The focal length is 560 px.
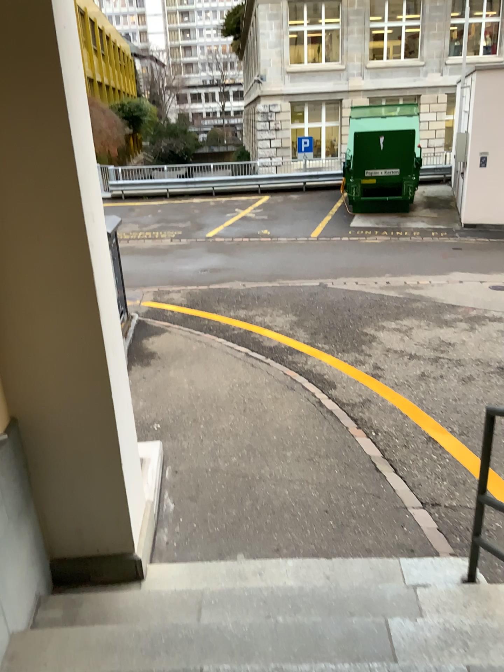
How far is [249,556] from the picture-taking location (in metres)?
2.98

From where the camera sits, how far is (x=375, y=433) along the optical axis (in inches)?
170

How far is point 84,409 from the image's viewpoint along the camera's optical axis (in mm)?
2590

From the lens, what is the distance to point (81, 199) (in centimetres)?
234

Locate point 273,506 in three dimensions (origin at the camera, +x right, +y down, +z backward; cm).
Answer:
(14, 111, -350)

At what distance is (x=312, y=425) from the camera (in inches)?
177

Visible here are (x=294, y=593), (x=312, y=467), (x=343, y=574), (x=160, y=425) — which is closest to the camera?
(x=294, y=593)

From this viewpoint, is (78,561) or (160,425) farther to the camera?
(160,425)

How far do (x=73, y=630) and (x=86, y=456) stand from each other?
74 centimetres

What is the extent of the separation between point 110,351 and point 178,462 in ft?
5.79

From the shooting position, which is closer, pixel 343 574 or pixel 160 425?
pixel 343 574

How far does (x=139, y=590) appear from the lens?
2611 mm

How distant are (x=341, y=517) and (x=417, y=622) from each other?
1.12m

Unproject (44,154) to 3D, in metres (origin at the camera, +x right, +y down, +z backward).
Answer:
(-0.81, -0.68, -2.19)

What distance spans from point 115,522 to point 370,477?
5.76ft

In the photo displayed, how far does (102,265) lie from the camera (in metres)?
2.50

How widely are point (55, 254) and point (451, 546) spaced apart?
102 inches

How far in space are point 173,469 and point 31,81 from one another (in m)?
2.72

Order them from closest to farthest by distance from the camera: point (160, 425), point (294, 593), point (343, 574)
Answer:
point (294, 593) < point (343, 574) < point (160, 425)

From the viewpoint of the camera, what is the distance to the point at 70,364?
251 cm

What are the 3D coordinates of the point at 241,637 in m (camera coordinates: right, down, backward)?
(-0.04, 1.20, -2.17)

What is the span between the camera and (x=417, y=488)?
3633 mm
